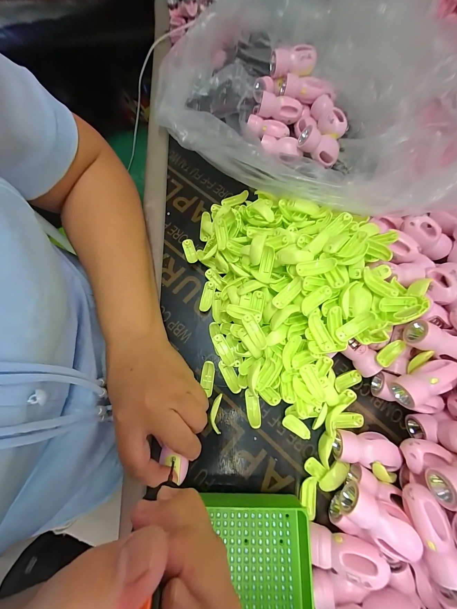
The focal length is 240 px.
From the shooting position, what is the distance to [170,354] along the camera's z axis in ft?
0.835

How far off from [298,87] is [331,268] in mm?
305

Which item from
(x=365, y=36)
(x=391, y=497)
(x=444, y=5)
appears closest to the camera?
(x=391, y=497)

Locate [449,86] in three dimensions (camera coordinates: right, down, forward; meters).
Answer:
(0.258, -0.253, 0.279)

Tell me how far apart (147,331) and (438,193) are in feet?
1.160

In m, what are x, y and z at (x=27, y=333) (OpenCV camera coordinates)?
(-0.128, 0.019, 0.153)

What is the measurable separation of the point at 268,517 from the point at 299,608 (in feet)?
0.239

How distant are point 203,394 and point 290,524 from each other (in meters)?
0.156

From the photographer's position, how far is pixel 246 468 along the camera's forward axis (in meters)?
0.266

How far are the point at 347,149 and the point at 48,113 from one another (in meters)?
0.386

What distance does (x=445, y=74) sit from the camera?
27.9cm

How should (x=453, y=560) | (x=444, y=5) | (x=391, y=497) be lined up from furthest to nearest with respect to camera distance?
(x=444, y=5) > (x=391, y=497) > (x=453, y=560)

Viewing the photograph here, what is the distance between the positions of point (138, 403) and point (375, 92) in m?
0.469

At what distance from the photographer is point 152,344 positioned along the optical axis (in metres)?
0.254

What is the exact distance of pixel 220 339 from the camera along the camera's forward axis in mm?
296

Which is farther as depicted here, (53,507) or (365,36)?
(365,36)

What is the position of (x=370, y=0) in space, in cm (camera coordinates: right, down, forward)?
(17.6, -37.8, 29.8)

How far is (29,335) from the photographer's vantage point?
15.4 cm

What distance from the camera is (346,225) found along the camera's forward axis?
0.270 metres

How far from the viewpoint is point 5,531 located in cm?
20.8

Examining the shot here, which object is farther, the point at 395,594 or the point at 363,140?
the point at 363,140

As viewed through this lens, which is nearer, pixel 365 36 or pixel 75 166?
pixel 75 166

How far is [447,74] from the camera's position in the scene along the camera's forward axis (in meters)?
0.276
